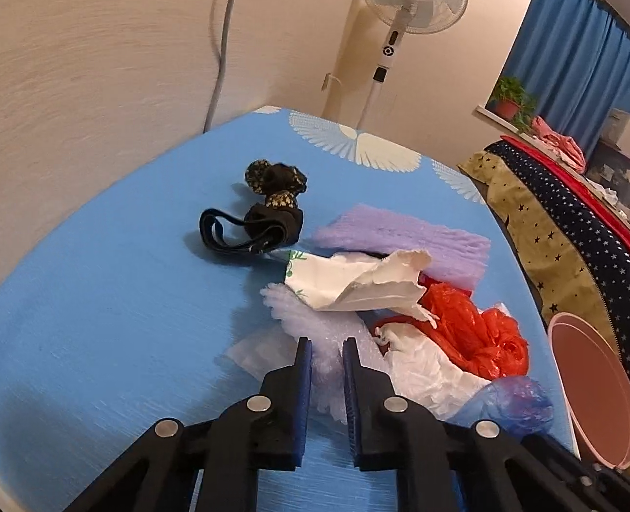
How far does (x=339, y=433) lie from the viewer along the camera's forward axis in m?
0.140

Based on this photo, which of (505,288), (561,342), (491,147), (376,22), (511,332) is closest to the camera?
(511,332)

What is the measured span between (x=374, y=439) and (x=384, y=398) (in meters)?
0.016

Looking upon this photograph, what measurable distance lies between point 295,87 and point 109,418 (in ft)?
2.731

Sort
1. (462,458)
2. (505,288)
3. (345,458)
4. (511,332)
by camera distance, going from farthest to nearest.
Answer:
1. (505,288)
2. (511,332)
3. (345,458)
4. (462,458)

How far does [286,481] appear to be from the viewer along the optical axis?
114 millimetres

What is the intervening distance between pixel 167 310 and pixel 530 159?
991 mm

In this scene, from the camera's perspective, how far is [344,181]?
37.9 centimetres

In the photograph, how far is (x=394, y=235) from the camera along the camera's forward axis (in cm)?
24.7

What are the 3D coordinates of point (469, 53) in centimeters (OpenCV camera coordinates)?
(74.7, -102.6, 109.8)

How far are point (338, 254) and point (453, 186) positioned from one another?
1.222 ft

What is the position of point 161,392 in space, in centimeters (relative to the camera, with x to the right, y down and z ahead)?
(-8.1, 7.0, 13.0)

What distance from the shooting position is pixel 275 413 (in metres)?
0.073

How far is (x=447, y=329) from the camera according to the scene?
0.174 m

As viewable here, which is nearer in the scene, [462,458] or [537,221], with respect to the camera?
[462,458]

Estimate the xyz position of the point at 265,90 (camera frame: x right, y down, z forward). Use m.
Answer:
(-0.102, -0.329, 0.528)

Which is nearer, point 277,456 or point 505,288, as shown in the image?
point 277,456

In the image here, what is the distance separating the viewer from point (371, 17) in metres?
1.103

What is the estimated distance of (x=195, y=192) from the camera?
0.875 feet

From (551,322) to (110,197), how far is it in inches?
19.79

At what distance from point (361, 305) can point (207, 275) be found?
0.372 ft

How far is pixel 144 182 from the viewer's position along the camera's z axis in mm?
252
